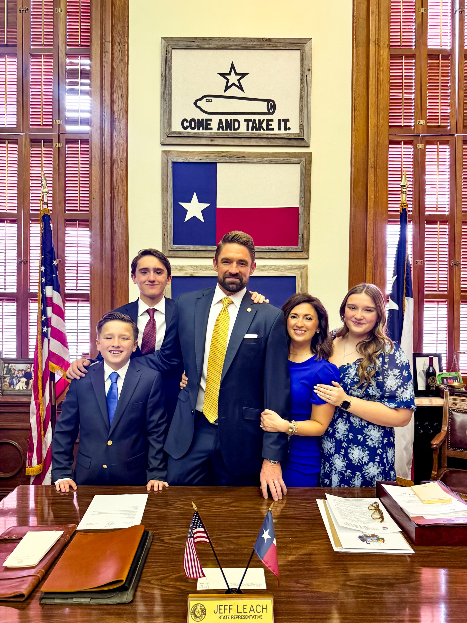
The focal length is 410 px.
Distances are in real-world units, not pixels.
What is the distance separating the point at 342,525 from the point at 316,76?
3.18 metres

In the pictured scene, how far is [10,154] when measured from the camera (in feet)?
11.5

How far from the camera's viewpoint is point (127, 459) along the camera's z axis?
1.97 meters

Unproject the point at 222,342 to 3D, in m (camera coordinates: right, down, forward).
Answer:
(-0.06, 0.15, 2.06)

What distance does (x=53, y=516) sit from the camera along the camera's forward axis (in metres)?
1.54

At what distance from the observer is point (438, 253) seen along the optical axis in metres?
3.51

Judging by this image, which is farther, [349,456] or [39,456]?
[39,456]

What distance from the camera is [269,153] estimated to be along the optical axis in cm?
327

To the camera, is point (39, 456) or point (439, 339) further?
point (439, 339)

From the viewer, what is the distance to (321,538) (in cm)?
139

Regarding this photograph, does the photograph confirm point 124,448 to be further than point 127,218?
No

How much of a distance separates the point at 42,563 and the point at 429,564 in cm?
116

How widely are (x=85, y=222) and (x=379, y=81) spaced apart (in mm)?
2632

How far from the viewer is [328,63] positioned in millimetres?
3264

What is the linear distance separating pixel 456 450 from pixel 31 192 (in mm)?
3854

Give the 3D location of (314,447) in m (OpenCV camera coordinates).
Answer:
(0.39, 0.66, 2.03)

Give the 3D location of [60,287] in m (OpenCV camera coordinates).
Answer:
(-1.37, -0.19, 3.28)

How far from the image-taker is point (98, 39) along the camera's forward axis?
3287 mm

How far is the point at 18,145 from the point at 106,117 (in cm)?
84

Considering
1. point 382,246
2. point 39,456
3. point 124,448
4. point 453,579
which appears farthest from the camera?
point 382,246

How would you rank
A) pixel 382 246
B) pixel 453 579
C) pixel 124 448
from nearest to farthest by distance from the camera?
pixel 453 579 < pixel 124 448 < pixel 382 246

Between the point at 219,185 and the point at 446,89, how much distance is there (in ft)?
6.88

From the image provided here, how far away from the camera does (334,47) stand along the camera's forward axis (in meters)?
3.26
